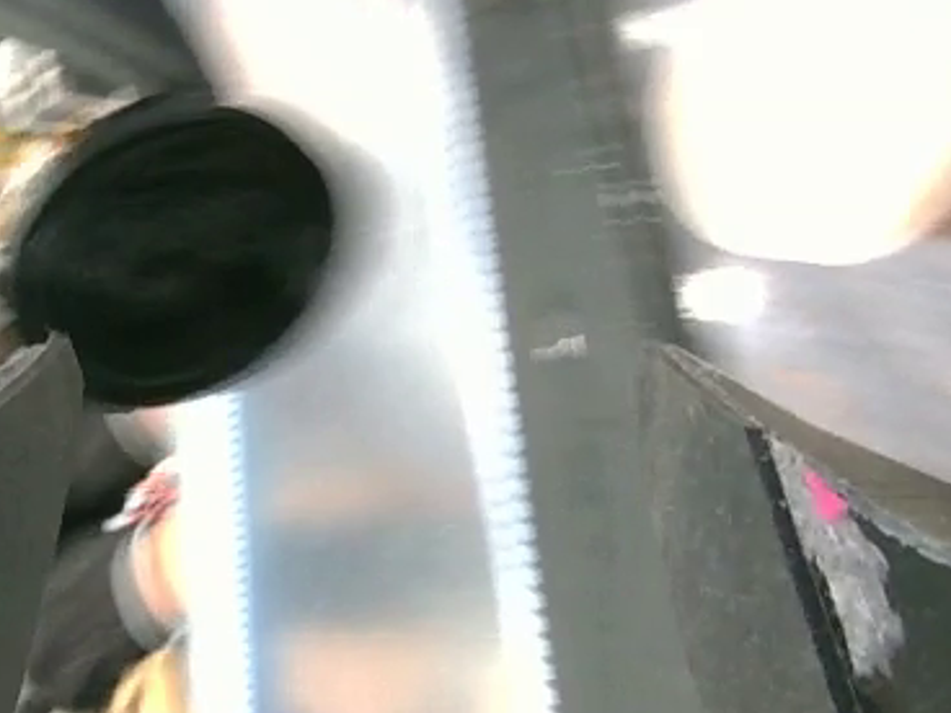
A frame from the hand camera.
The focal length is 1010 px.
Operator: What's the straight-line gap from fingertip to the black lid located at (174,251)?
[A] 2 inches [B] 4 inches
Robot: B
